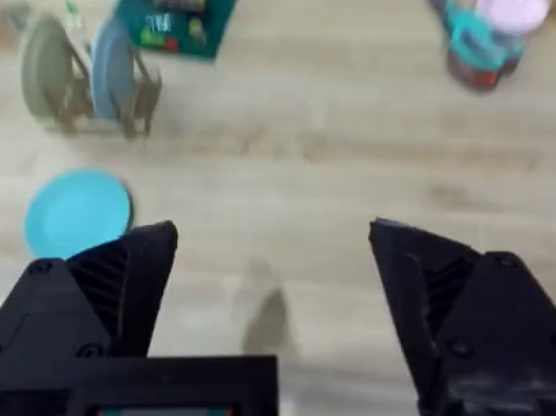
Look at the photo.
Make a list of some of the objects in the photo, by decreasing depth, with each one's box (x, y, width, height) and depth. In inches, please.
blue plate: [24, 170, 107, 89]; 18.2 in
light green plate: [21, 15, 54, 110]; 17.4 in
blue plate: [90, 17, 46, 103]; 16.9 in

